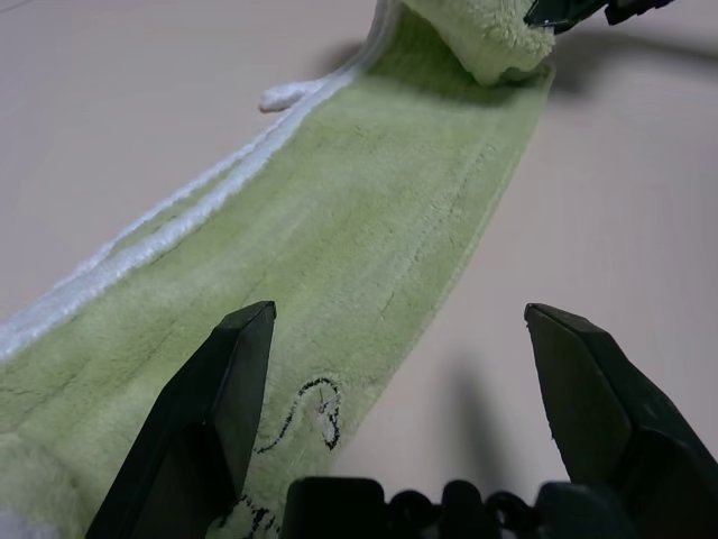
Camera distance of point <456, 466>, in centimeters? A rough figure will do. Around 14 cm.
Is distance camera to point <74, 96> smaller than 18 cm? No.
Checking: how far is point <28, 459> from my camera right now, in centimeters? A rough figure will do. Around 13 cm.
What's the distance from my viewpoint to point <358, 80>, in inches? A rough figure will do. Around 10 in.
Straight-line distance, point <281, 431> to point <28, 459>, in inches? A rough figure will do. Around 3 in.
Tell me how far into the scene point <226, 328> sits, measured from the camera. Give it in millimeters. Around 102 mm.
